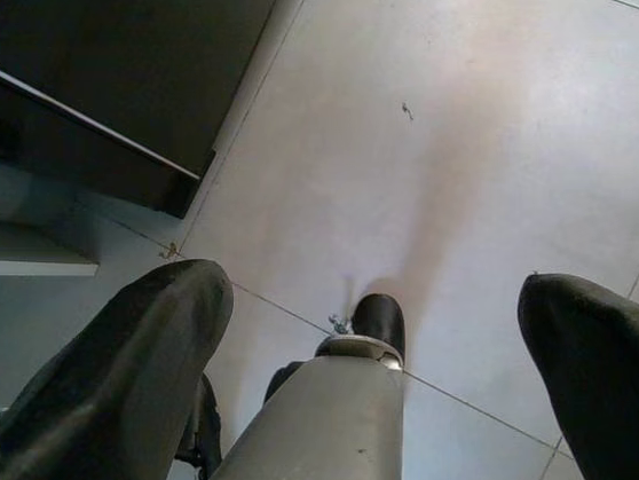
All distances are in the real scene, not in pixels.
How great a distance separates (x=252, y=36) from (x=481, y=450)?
62.5 cm

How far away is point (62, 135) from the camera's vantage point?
411 mm

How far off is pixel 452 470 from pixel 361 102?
1.697ft

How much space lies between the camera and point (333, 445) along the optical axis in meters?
0.165

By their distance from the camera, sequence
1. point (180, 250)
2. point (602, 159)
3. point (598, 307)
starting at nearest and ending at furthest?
point (598, 307)
point (602, 159)
point (180, 250)

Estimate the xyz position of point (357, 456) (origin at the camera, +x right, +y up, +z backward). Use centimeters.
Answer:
(1.4, -7.6, -16.2)

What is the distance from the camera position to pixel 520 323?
0.341ft

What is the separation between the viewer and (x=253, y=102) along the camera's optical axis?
27.15 inches

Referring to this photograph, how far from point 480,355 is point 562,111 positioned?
344 millimetres

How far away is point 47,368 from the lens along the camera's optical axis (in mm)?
66

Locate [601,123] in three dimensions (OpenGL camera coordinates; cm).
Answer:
(37.4, 15.4, -60.0)

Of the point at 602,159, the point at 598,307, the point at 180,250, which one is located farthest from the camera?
the point at 180,250

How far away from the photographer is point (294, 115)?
2.218ft

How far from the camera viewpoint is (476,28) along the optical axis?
63.9 centimetres

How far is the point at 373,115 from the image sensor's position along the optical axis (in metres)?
0.654

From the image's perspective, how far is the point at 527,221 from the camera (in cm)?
60.6

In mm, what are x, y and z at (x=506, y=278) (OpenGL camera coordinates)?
(248, -52, -606)

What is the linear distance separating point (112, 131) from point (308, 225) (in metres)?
0.289

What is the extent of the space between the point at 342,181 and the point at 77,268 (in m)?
0.405

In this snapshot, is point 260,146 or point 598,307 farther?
point 260,146

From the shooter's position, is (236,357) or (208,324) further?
(236,357)

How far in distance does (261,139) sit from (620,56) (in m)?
0.500

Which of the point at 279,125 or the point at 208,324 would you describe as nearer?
the point at 208,324
